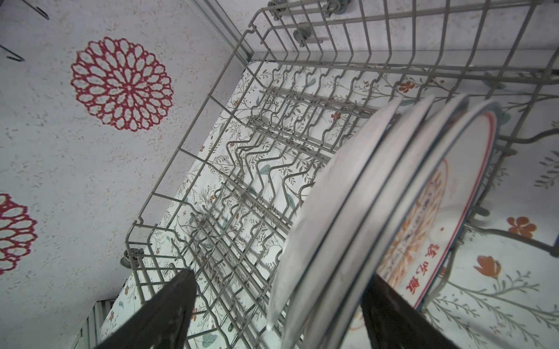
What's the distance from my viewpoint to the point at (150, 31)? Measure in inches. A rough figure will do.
About 16 inches.
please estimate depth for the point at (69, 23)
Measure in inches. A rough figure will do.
Estimated at 13 inches.
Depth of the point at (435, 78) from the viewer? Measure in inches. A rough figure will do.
Looks like 9 inches.
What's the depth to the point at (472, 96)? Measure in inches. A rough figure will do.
Somewhere near 8 inches.
